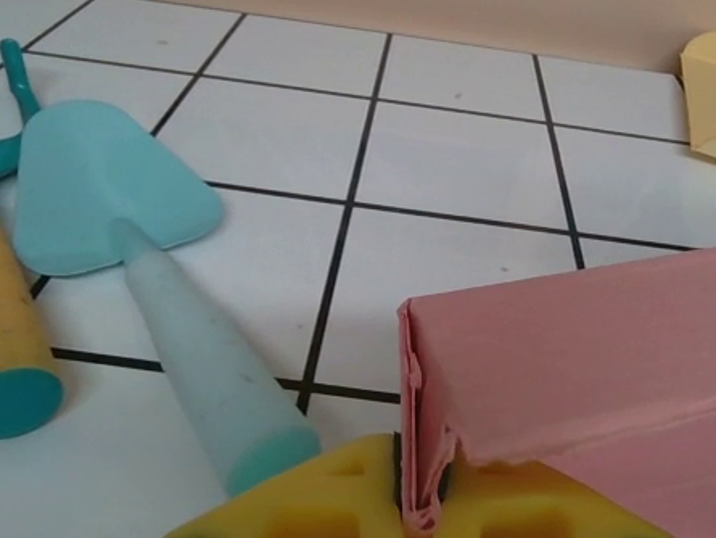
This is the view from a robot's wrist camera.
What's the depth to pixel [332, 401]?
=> About 20.2 cm
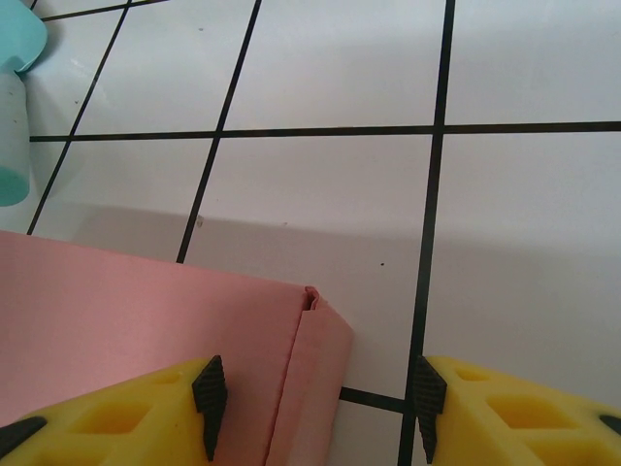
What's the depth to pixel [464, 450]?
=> About 6.6 cm
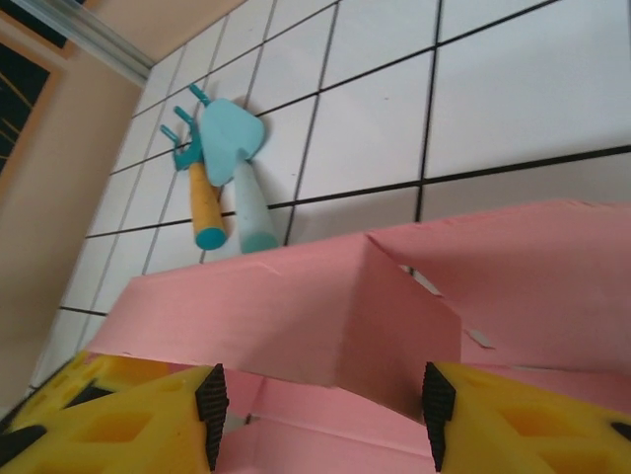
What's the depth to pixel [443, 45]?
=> About 24.9 cm
